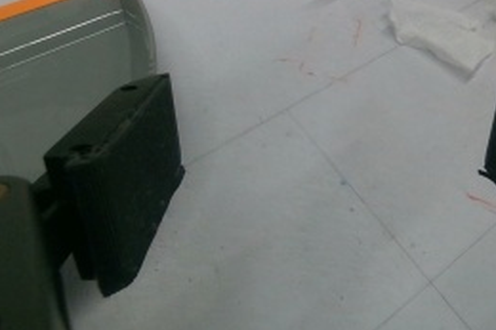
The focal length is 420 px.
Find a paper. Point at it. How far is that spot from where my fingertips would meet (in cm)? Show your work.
Where the fingertips would meet: at (327, 121), depth ≈ 10.8 cm
Paper: at (435, 29), depth ≈ 21.6 cm
Forward = object depth − fingertip depth = 21.6 − 10.8 = 10.8 cm
Right of the fingertips ≈ 6.1 cm
Down from the fingertips ≈ -5.3 cm
Total distance = √(forward² + right² + down²) = √(10.8² + 6.1² + (-5.3)²) = 13.5 cm
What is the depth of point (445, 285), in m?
0.153
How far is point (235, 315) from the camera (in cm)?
14.3
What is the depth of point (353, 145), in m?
0.180
